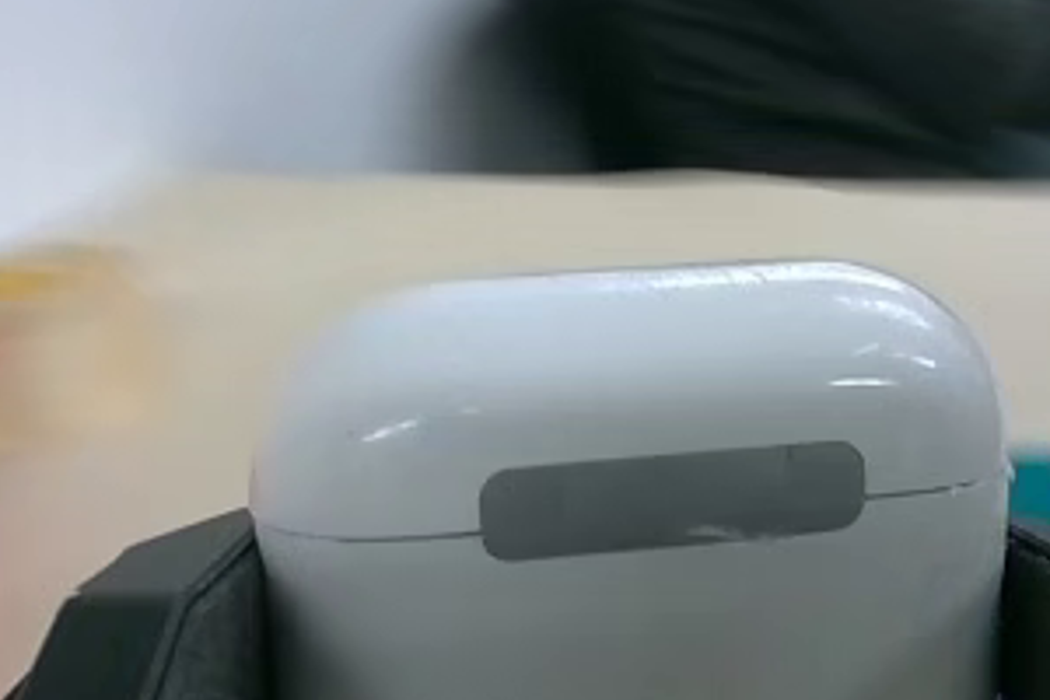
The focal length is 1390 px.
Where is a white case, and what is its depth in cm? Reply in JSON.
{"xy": [628, 575], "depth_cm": 8.8}
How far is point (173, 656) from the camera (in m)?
0.08
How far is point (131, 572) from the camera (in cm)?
8.8
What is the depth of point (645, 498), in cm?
8.8
